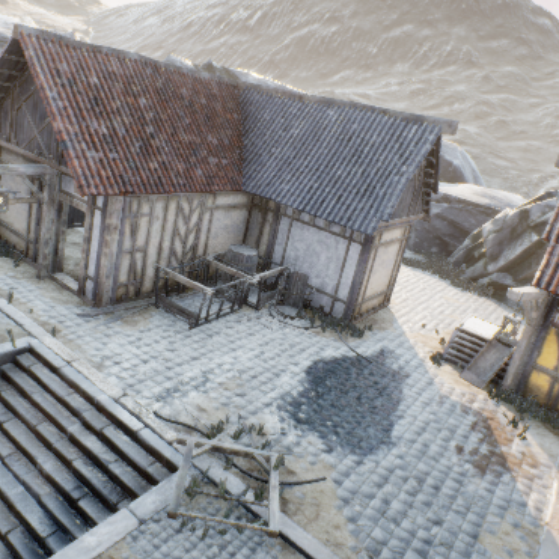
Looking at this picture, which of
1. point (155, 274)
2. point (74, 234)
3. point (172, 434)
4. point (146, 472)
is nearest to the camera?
point (146, 472)

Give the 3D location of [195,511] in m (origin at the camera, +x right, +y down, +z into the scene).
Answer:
(-1.20, 3.21, 7.03)

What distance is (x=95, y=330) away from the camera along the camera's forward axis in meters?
10.7

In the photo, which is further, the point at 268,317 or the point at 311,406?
the point at 268,317

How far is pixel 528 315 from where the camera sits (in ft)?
36.8

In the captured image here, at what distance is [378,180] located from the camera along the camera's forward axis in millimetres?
12839

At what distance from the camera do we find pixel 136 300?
40.8 ft

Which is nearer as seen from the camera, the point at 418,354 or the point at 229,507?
the point at 229,507

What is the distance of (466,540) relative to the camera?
7.69 metres

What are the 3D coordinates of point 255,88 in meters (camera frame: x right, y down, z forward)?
(-0.85, -6.63, 16.08)

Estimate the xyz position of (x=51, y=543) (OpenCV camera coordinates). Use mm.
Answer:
(-3309, 3778, 7239)

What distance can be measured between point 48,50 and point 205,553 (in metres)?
10.7

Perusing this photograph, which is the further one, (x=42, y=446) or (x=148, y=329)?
(x=148, y=329)

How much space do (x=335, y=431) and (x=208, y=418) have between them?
240 cm

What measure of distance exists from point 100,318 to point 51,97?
5102 millimetres

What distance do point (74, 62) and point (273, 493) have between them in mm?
10337

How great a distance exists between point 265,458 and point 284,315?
19.1 feet

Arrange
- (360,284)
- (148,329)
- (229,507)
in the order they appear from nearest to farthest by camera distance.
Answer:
(229,507)
(148,329)
(360,284)

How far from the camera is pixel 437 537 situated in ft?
25.0

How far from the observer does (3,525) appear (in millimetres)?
7515

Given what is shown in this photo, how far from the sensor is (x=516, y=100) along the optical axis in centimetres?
7576

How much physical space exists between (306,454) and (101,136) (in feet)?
26.5

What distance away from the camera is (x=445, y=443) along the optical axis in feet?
32.3
